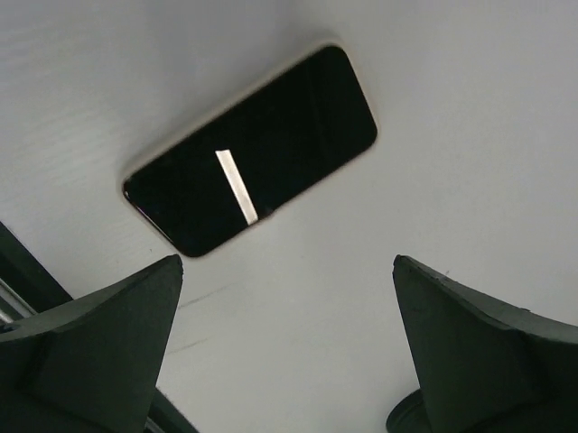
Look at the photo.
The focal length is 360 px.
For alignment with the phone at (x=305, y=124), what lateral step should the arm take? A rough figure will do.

right by 10 millimeters

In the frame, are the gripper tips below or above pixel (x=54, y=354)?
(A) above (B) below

A

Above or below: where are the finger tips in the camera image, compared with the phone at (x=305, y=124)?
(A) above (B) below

B

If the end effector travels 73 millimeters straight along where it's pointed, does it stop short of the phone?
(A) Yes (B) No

A

